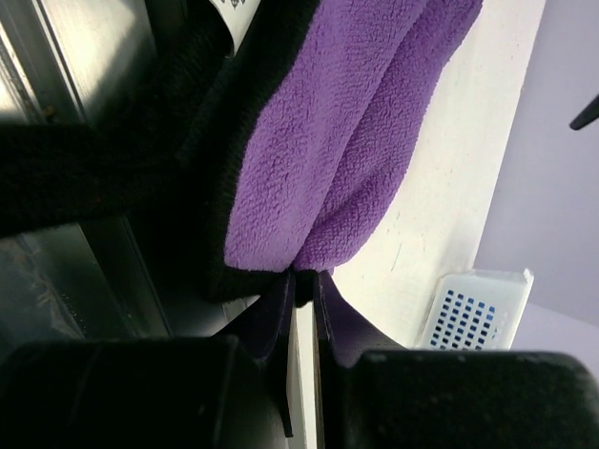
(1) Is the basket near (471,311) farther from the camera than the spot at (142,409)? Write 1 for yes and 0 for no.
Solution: 1
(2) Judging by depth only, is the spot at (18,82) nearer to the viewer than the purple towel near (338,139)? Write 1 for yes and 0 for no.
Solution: 1
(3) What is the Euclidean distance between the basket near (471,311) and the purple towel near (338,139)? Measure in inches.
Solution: About 16.5 in apart.
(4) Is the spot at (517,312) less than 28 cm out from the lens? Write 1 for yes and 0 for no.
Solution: 0
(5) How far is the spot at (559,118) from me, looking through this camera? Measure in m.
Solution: Roughly 0.666 m.
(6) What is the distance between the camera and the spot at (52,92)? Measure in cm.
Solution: 7.0 cm.
